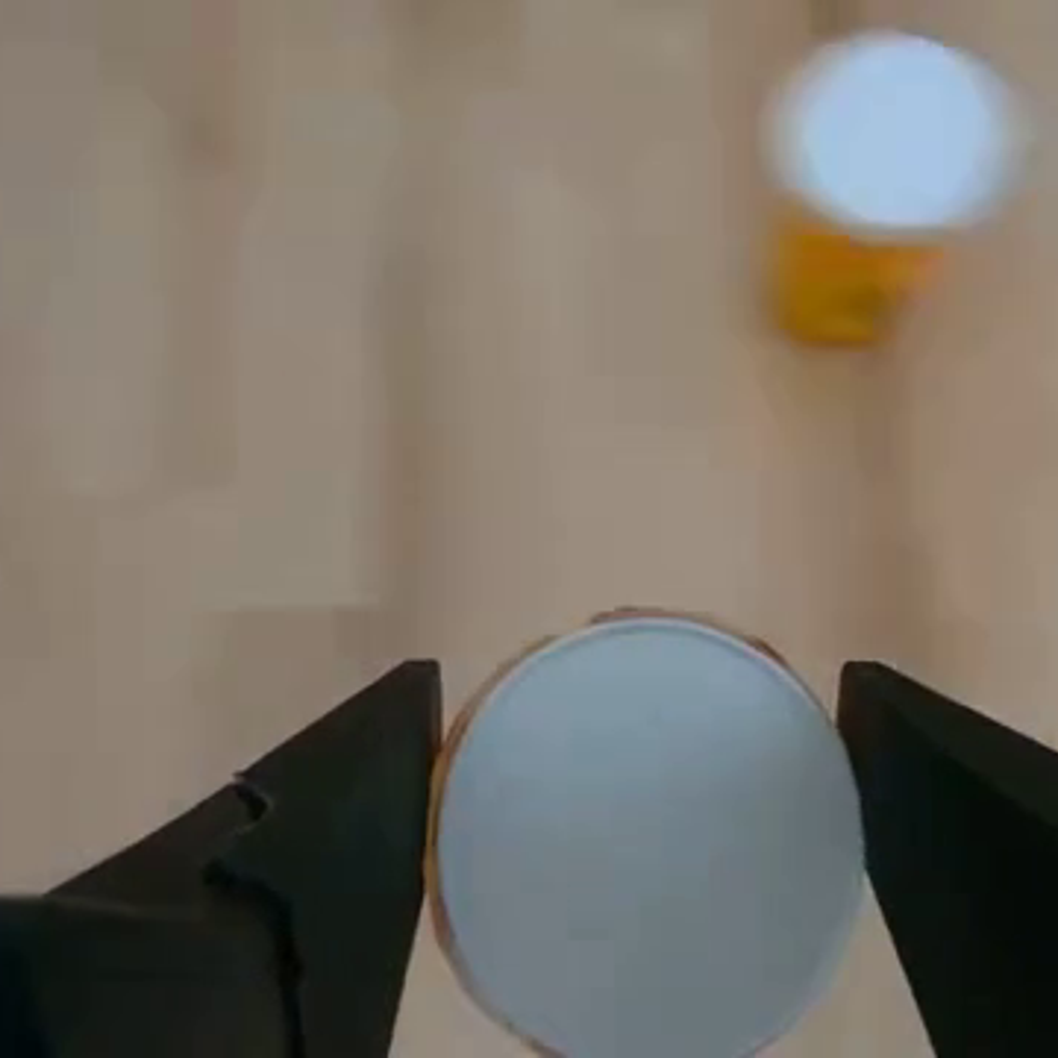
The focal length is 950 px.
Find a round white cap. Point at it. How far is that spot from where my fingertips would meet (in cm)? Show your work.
Where the fingertips would meet: at (655, 696), depth ≈ 10.9 cm
Round white cap: at (648, 818), depth ≈ 9.7 cm
Forward = object depth - fingertip depth = 9.7 - 10.9 = -1.2 cm
Right of the fingertips ≈ -0.2 cm
Down from the fingertips ≈ 1.0 cm
Straight-line distance = √(forward² + right² + down²) = √((-1.2)² + (-0.2)² + 1.0²) = 1.6 cm
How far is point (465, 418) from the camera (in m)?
0.259
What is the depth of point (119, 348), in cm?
27.2
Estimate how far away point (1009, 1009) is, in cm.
7.3
